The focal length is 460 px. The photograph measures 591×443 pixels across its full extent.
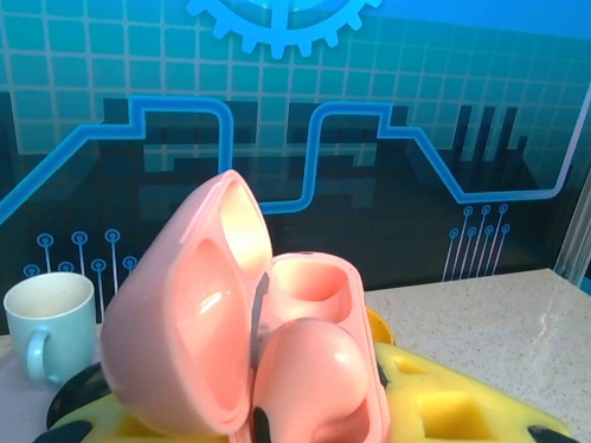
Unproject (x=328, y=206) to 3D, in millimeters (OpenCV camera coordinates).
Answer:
(47, -21, 654)

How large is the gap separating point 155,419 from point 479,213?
0.768 m

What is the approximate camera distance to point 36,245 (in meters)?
0.541

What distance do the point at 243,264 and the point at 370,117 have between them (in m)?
0.559

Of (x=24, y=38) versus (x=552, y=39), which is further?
(x=552, y=39)

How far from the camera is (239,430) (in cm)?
6.3

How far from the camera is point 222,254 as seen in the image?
0.077m

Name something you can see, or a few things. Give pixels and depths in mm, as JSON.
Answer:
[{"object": "case", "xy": [363, 442], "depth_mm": 60}]

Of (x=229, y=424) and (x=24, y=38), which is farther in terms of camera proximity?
(x=24, y=38)

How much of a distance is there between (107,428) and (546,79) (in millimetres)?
785

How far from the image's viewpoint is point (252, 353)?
0.072m

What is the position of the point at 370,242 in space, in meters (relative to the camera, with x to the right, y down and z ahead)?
(0.114, 0.031, 0.705)

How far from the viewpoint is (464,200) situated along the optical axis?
73.5cm

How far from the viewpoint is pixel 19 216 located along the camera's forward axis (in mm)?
521

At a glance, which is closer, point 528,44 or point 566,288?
point 528,44

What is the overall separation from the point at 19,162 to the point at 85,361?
227 millimetres

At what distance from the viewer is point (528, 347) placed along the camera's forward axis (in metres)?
0.640

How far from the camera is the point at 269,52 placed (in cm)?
53.8
